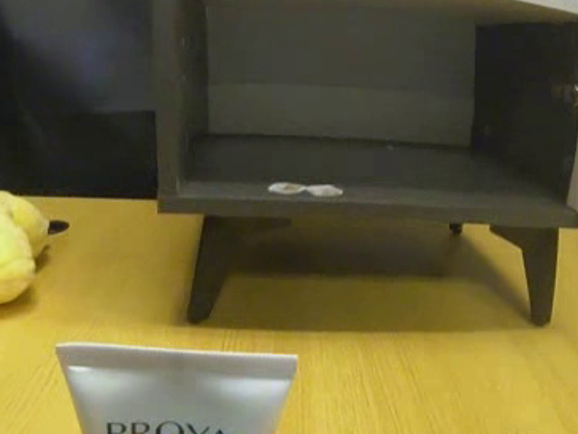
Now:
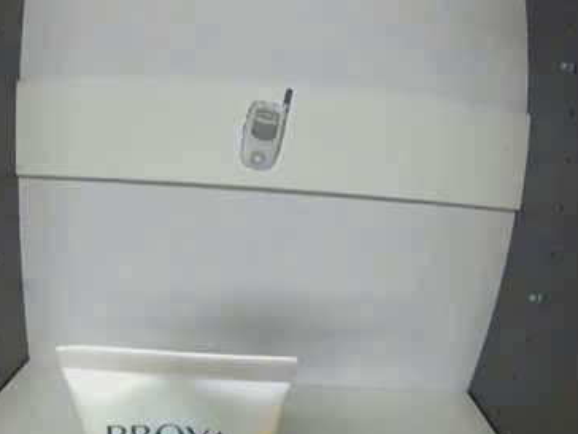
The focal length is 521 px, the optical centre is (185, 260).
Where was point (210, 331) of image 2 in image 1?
hidden
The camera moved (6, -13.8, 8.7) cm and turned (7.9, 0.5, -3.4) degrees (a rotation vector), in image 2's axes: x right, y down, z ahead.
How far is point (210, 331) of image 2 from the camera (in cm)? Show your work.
Match in image 1: hidden, so can't triangulate
Depth by eye ≈ 36.4 cm
